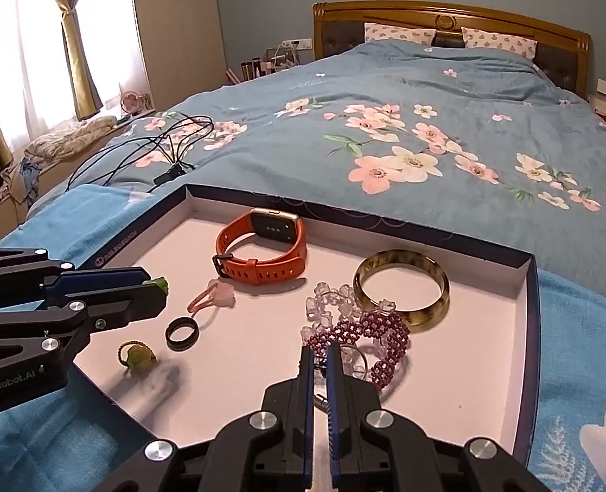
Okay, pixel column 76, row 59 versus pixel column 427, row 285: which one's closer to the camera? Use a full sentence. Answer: The nearer to the camera, of pixel column 76, row 59 and pixel column 427, row 285, is pixel column 427, row 285.
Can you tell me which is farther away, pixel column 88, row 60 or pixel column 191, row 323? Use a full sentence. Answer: Of the two, pixel column 88, row 60 and pixel column 191, row 323, the farther is pixel column 88, row 60.
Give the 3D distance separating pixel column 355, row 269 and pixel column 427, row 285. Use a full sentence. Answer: A straight line from pixel column 355, row 269 to pixel column 427, row 285 would be 2.0 in long.
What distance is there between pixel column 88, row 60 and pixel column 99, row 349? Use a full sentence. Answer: The segment joining pixel column 88, row 60 and pixel column 99, row 349 has a length of 103.5 in.
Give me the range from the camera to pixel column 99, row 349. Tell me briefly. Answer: Pixel column 99, row 349 sits 7.6 in from the camera.
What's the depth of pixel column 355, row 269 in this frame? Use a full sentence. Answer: The camera is separated from pixel column 355, row 269 by 8.9 in.
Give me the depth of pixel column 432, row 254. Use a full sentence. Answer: By my estimate, pixel column 432, row 254 is 8.4 in from the camera.
